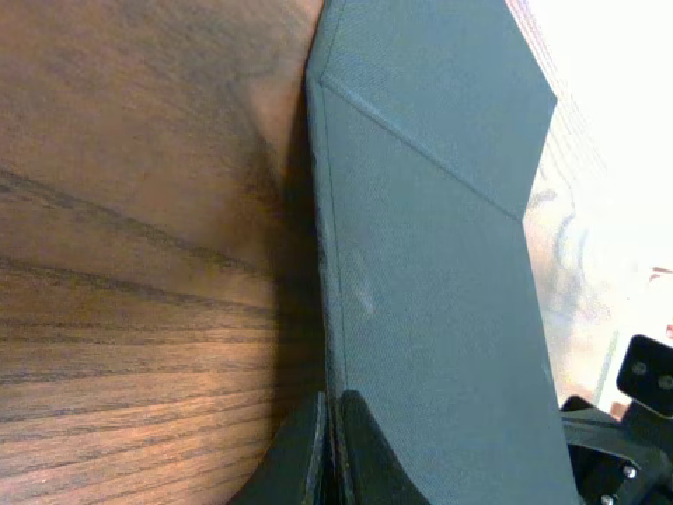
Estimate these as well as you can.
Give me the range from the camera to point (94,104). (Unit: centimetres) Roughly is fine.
roughly 8 centimetres
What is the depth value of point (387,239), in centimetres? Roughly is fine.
roughly 15 centimetres
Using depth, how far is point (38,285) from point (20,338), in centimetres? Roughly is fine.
roughly 1 centimetre
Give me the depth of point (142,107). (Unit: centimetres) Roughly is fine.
roughly 9 centimetres
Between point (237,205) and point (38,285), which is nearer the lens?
point (38,285)
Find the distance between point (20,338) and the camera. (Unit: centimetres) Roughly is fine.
roughly 8 centimetres
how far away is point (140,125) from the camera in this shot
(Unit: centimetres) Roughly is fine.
roughly 9 centimetres
